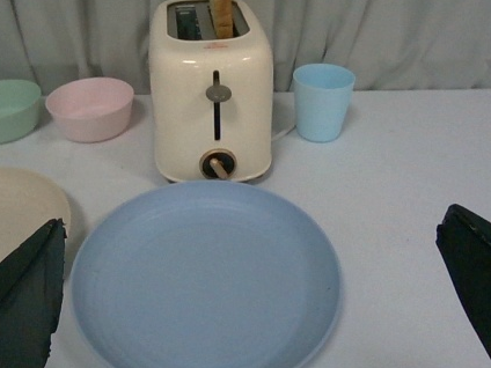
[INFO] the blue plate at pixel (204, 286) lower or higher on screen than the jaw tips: lower
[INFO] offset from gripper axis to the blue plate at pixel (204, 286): left 0 centimeters; down 26 centimeters
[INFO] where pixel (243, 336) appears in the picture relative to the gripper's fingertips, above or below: below
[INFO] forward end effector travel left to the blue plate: 20 centimeters
